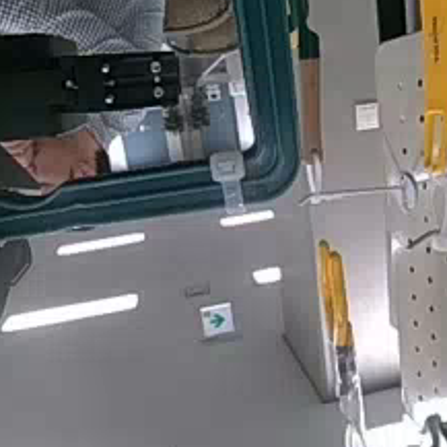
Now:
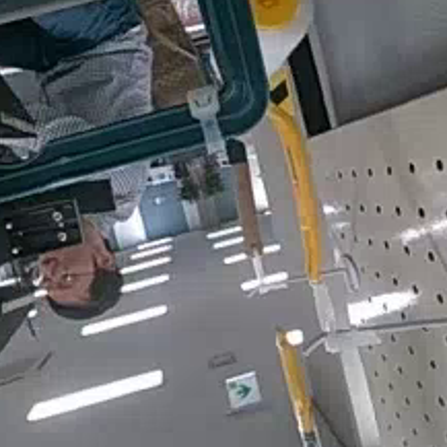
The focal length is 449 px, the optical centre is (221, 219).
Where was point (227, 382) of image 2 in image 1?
[202, 310]
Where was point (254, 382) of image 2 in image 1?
[228, 313]
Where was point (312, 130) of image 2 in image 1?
[385, 36]
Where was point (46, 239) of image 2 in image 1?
[139, 94]
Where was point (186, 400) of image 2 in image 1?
[159, 325]
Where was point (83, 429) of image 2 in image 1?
[56, 344]
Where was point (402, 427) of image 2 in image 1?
[436, 348]
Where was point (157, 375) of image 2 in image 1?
[132, 299]
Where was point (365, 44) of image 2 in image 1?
out of view
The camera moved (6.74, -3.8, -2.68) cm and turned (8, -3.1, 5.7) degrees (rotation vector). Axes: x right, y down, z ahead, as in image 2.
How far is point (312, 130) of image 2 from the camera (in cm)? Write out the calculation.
Match in image 1: (385, 36)
Lens distortion: small
With the camera's turn undone = (385, 36) rotated by (-8, 3.1, -5.7) degrees = (389, 87)
Disparity in x = 389 − 312 = 77 px
Pixels from centre = 389 − 221 = 168 px
Depth = (focal length × move right − pixels from centre × move ahead) / disparity = (449 × 6.74 − 168 × (-2.68)) / 77 = (3026.26 − (-450.24)) / 77 = 3476.5 / 77 = 45.1 cm
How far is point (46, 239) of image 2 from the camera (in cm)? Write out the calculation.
Match in image 1: (139, 94)
Lens distortion: small
With the camera's turn undone = (139, 94) rotated by (-8, 3.1, -5.7) degrees = (157, 167)
Disparity in x = 157 − 46 = 111 px
Pixels from centre = 157 − 221 = -64 px
Depth = (focal length × move right − pixels from centre × move ahead) / disparity = (449 × 6.74 − (-64) × (-2.68)) / 111 = (3026.26 − 171.52) / 111 = 2854.74 / 111 = 25.7 cm
